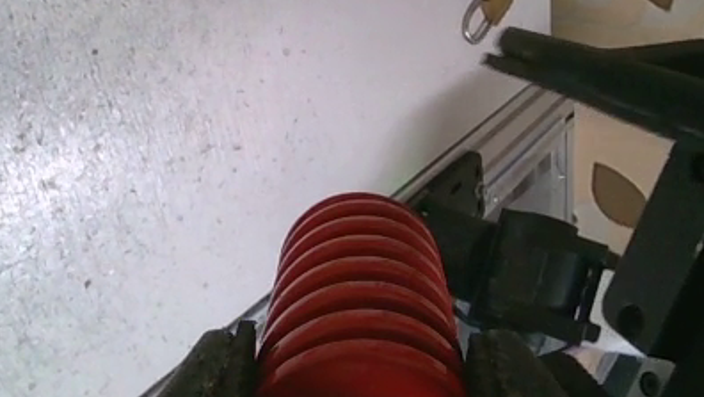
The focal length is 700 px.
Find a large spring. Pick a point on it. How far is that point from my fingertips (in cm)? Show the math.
Where the fingertips would meet: at (368, 370), depth ≈ 9.5 cm
Large spring: at (361, 394), depth ≈ 7.9 cm
Ahead = object depth − fingertip depth = 7.9 − 9.5 = -1.6 cm
Right of the fingertips ≈ -0.1 cm
Down from the fingertips ≈ -0.3 cm
Straight-line distance = √(ahead² + right² + down²) = √((-1.6)² + (-0.1)² + (-0.3)²) = 1.6 cm
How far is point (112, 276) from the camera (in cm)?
34.0
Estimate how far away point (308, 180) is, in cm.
44.5
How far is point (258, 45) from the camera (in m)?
0.390
